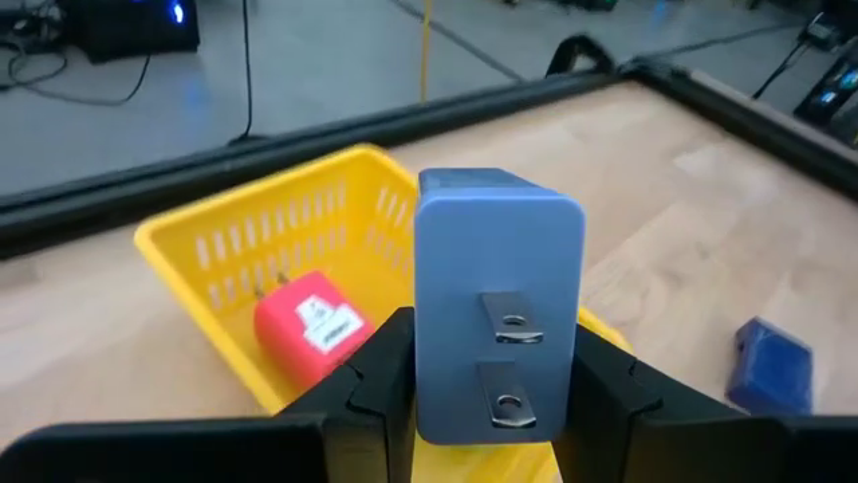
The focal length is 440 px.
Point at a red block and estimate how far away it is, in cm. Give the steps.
Position in the image: (314, 329)
Edges: (272, 357), (341, 296)
Size in pixels = sqrt((341 - 272)**2 + (357 - 296)**2) = 92 px
Physical size ~ 3.7 cm
Distance from the camera = focal length * physical size / size in pixels = 440 * 3.7 / 92 = 17.7 cm
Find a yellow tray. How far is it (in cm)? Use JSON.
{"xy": [319, 216], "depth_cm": 21.3}
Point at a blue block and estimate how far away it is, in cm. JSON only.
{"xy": [770, 388], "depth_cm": 22.2}
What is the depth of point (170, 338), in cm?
18.6
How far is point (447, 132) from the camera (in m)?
0.357
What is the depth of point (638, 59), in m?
0.558
